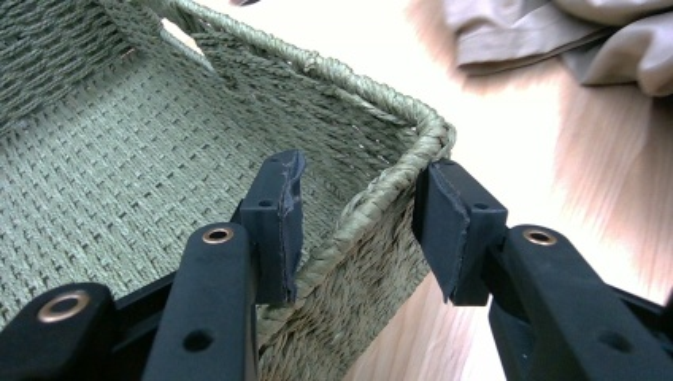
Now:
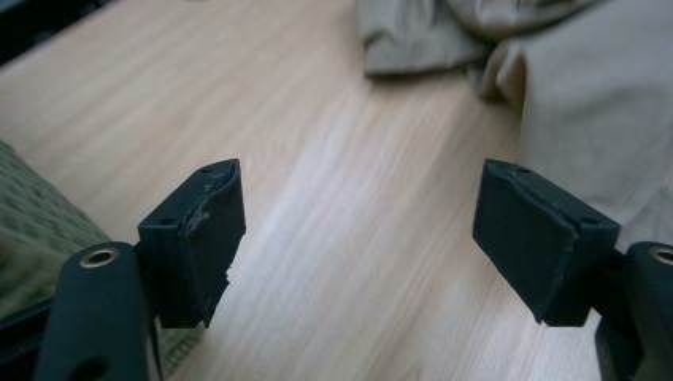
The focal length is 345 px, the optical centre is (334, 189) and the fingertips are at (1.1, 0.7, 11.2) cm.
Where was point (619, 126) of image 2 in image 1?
out of view
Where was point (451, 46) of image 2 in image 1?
[549, 32]
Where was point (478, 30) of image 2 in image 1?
[585, 12]
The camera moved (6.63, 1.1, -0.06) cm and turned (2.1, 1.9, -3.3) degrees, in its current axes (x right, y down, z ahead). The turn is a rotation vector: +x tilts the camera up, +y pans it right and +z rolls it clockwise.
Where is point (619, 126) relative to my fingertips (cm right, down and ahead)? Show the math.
Same point in image 1: out of view, so can't triangulate
Depth ~ 17.6 cm
Right of the camera ~ 14.7 cm
Down from the camera ~ -3.3 cm
Offset = (right, down, depth) - fingertips = (14.7, -3.3, 17.6) - (1.1, 0.7, 11.2) = (13.6, -4.0, 6.4) cm
Would the fingertips close on that exact spot? no
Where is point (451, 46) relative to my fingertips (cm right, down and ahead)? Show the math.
Same point in image 1: (549, 32)
Lens distortion: small
Corrected for the turn = (549, 32) rotated by (-2.1, -1.9, 3.3) degrees = (538, 62)
Shift in x = 538 - 451 = 87 px
Pixels from centre = 538 - 334 = 204 px
Depth = (focal length * move right - pixels from centre * move ahead) / shift = (345 * 6.63 - 204 * (-0.06)) / 87 = (2287.35 - (-12.24)) / 87 = 2299.59 / 87 = 26.4 cm
Right of the camera = (x - centre x) * depth / focal length = (451 - 334) * 26.4 / 345 = 9.0 cm
Down from the camera = (y - centre y) * depth / focal length = (46 - 189) * 26.4 / 345 = -10.9 cm
Offset = (right, down, depth) - fingertips = (9.0, -10.9, 26.4) - (1.1, 0.7, 11.2) = (7.9, -11.6, 15.2) cm
Would the fingertips close on that exact spot? no
